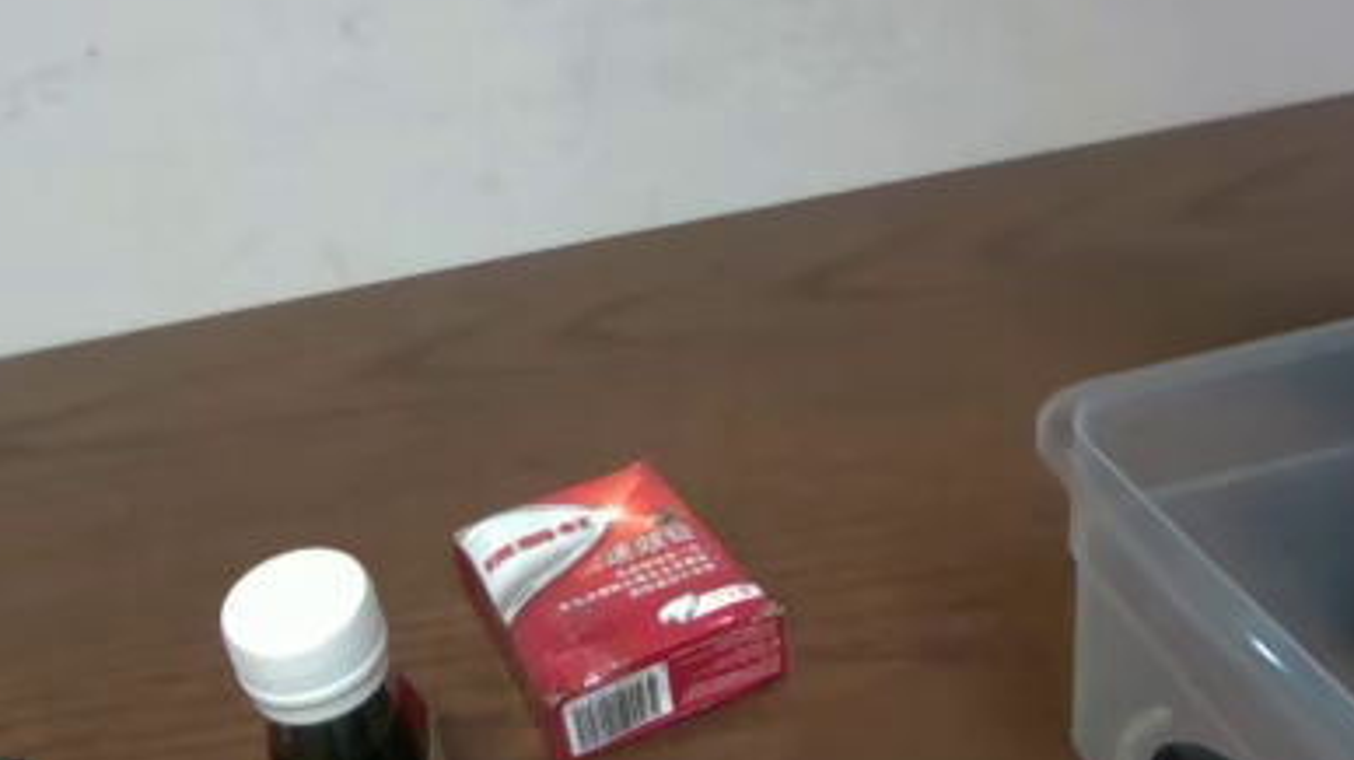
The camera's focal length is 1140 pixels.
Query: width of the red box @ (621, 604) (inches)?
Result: 2.7
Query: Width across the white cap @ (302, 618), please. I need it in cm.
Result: 2.9
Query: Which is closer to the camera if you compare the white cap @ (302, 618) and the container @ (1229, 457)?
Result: white cap
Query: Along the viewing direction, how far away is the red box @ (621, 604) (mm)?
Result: 319
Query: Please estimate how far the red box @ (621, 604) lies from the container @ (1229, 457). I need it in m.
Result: 0.156
